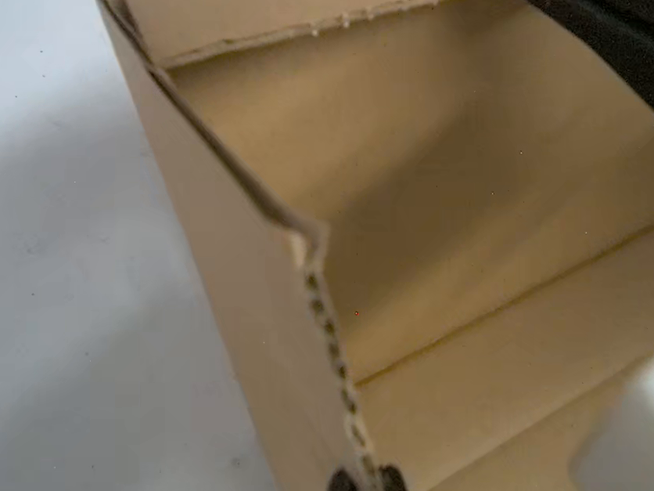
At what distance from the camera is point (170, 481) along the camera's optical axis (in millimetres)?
212

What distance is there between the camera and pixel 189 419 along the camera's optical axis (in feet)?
0.728

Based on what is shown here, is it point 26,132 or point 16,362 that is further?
point 26,132

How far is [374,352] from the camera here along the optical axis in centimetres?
22.4

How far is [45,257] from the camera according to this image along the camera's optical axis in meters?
0.252

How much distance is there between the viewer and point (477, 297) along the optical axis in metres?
0.229

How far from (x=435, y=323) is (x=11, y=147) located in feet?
0.746

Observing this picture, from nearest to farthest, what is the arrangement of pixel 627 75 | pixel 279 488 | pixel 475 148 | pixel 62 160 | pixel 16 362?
pixel 627 75
pixel 475 148
pixel 279 488
pixel 16 362
pixel 62 160

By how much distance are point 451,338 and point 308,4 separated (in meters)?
0.163

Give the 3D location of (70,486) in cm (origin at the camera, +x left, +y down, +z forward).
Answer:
(9.3, 8.2, 21.2)

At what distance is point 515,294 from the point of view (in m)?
0.239

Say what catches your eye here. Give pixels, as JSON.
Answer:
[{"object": "raised side wall", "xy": [247, 250]}]

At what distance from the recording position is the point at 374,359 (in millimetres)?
226

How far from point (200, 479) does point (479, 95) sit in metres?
0.166

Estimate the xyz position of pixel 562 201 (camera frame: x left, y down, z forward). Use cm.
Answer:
(-9.8, -1.8, 21.3)

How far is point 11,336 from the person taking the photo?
0.236 meters

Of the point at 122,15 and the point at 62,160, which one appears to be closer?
the point at 122,15

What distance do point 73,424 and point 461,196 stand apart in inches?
6.72
